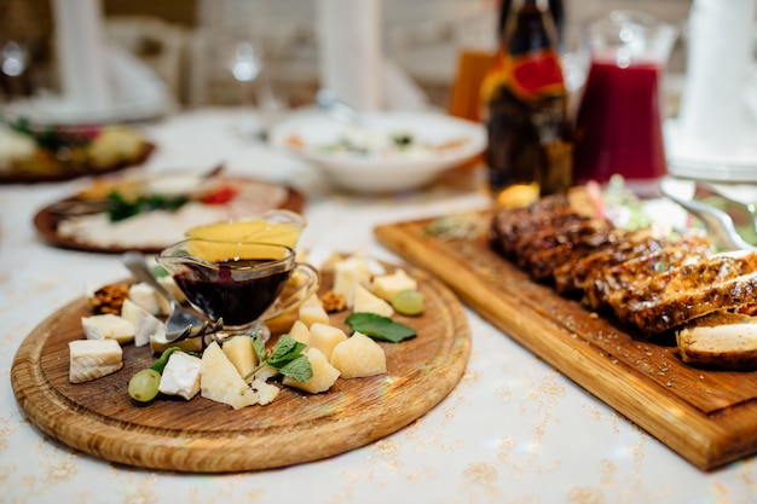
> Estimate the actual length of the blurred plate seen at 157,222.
Approx. 26.5cm.
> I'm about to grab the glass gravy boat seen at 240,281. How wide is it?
Approx. 7.0cm.
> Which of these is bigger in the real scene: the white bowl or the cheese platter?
The cheese platter.
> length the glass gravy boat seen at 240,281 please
Approx. 11.8cm.
